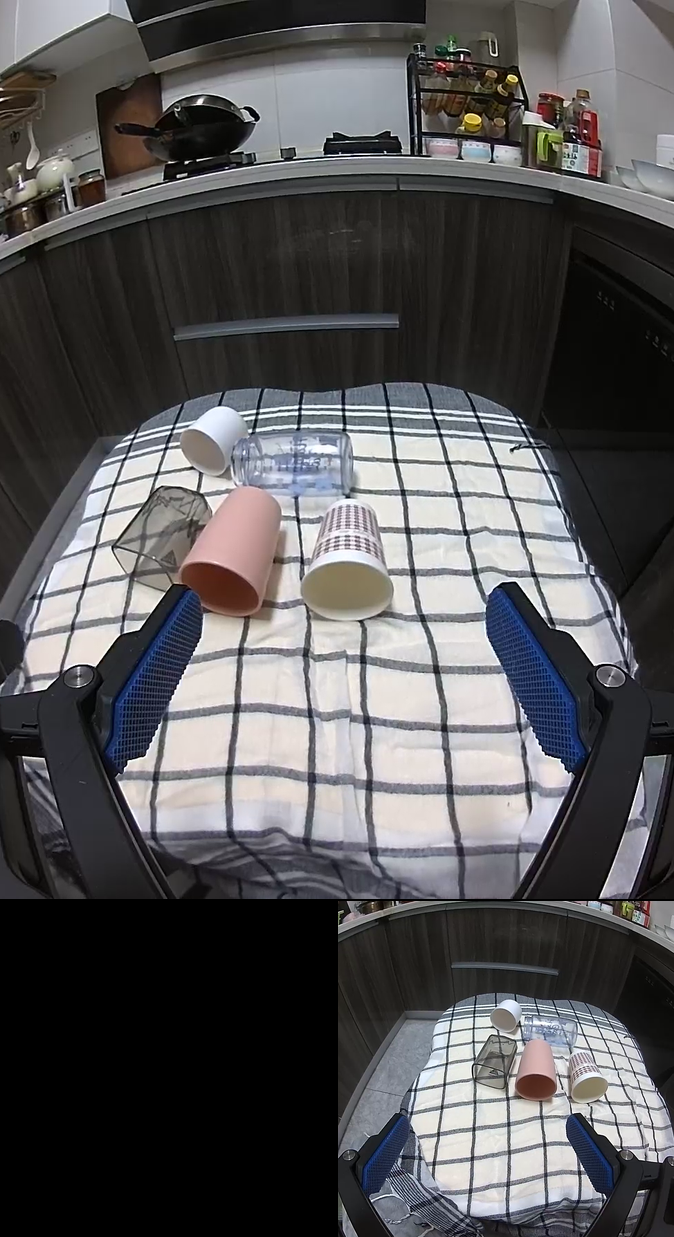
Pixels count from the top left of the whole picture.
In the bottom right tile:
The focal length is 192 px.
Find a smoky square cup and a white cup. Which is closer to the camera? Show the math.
Smoky square cup: pixel (494, 1061), depth ~ 36.7 cm
White cup: pixel (506, 1015), depth ~ 44.4 cm
Compare the depths: 36.7 < 44.4
Closer: smoky square cup
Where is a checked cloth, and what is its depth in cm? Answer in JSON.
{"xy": [521, 1145], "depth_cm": 29.2}
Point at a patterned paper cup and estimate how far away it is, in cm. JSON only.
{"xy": [585, 1076], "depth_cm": 30.8}
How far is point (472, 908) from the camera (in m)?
0.718
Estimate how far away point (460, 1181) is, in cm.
25.1
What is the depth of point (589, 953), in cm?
79.1
